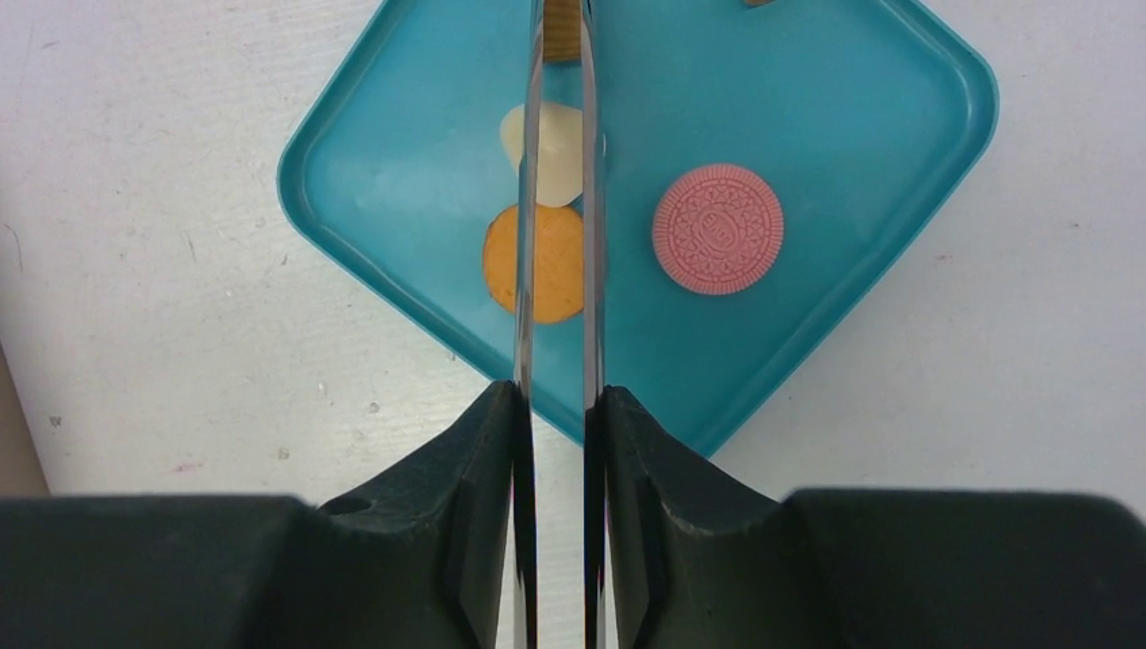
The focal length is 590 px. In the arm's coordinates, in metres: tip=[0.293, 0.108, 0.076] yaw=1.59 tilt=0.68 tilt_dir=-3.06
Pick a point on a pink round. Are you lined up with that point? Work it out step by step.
Pink round: pixel (718, 223)
Spot straight below the gripper: (569, 337)
Gap right in the picture ≈ 0.052 m
Gap up in the picture ≈ 0.042 m
Picture right, in the arm's axes = (cos(yaw), sin(yaw)) = (cos(1.59), sin(1.59)) = (-0.019, 1.000)
Picture up, in the arm's axes = (-sin(yaw), cos(yaw)) = (-1.000, -0.019)
Move = gap right × picture right + gap up × picture up = 0.052 × (-0.019, 1.000) + 0.042 × (-1.000, -0.019) = (-0.043, 0.051) m
Target = tip + move = (0.293, 0.108) + (-0.043, 0.051) = (0.250, 0.159) m
Distance to move = √((-0.043)² + 0.051²) = 0.067 m
Lined up (within 0.02 m)? 0.067 ≥ 0.02, so no
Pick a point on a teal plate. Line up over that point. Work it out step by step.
Teal plate: pixel (829, 93)
Spot straight below the gripper: (569, 337)
Gap right in the picture ≈ 0.089 m
Gap up in the picture ≈ 0.085 m
Picture right, in the arm's axes = (cos(yaw), sin(yaw)) = (cos(1.59), sin(1.59)) = (-0.019, 1.000)
Picture up, in the arm's axes = (-sin(yaw), cos(yaw)) = (-1.000, -0.019)
Move = gap right × picture right + gap up × picture up = 0.089 × (-0.019, 1.000) + 0.085 × (-1.000, -0.019) = (-0.087, 0.087) m
Target = tip + move = (0.293, 0.108) + (-0.087, 0.087) = (0.206, 0.195) m
Distance to move = √((-0.087)² + 0.087²) = 0.123 m
Lined up before the move (within 0.02 m)? 0.123 ≥ 0.02, so no
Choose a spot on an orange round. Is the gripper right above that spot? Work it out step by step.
Orange round: pixel (558, 271)
Spot straight below the gripper: (569, 337)
Gap right in the picture ≈ -0.003 m
Gap up in the picture ≈ 0.026 m
Picture right, in the arm's axes = (cos(yaw), sin(yaw)) = (cos(1.59), sin(1.59)) = (-0.019, 1.000)
Picture up, in the arm's axes = (-sin(yaw), cos(yaw)) = (-1.000, -0.019)
Move = gap right × picture right + gap up × picture up = -0.003 × (-0.019, 1.000) + 0.026 × (-1.000, -0.019) = (-0.026, -0.003) m
Target = tip + move = (0.293, 0.108) + (-0.026, -0.003) = (0.267, 0.105) m
Distance to move = √((-0.026)² + (-0.003)²) = 0.026 m
Lined up (within 0.02 m)? 0.026 ≥ 0.02, so no
